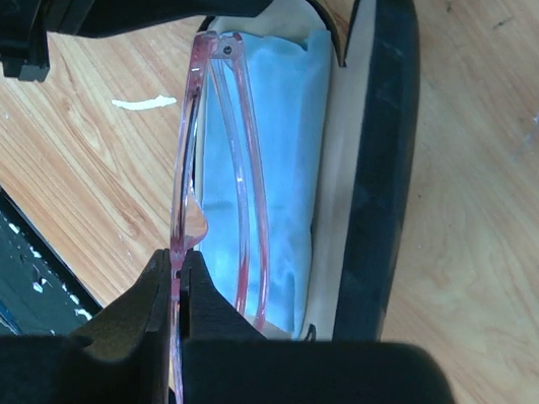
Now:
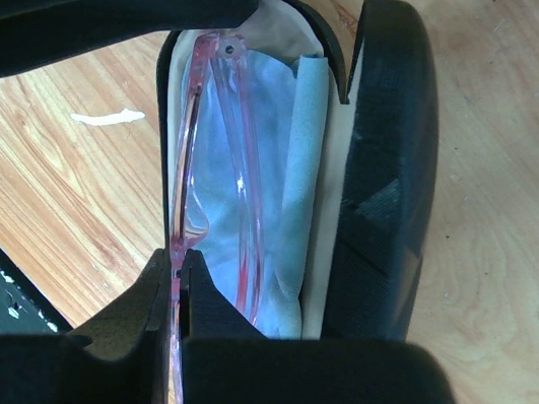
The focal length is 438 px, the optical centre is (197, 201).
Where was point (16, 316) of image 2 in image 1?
[40, 290]
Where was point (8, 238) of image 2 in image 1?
[41, 213]
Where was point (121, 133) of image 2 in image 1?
[155, 116]
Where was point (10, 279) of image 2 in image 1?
[38, 254]
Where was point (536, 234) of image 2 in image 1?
[486, 191]
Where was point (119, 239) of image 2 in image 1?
[145, 210]
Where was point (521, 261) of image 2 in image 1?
[476, 214]
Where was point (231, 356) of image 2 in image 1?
on the gripper
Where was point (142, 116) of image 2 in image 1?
[174, 101]
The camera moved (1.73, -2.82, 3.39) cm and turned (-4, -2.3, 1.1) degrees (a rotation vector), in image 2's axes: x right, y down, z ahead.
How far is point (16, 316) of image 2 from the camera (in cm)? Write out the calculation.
Match in image 1: (40, 290)
Lens distortion: small
With the camera's turn undone = (40, 290) rotated by (4, 2.3, -1.1) degrees = (63, 260)
Parallax in y = 260 - 316 = -56 px
Pixels from centre = 260 - 201 = 59 px
Depth = (focal length * move down - pixels from centre * move ahead) / parallax = (438 * (-2.82) - 59 * 3.39) / (-56) = (-1235.16 - 200.01) / (-56) = -1435.17 / (-56) = 25.6 cm
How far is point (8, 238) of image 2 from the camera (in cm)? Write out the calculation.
Match in image 1: (41, 213)
Lens distortion: small
With the camera's turn undone = (41, 213) rotated by (4, 2.3, -1.1) degrees = (60, 185)
Parallax in y = 185 - 238 = -53 px
Pixels from centre = 185 - 201 = -16 px
Depth = (focal length * move down - pixels from centre * move ahead) / parallax = (438 * (-2.82) - (-16) * 3.39) / (-53) = (-1235.16 - (-54.24)) / (-53) = -1180.92 / (-53) = 22.3 cm
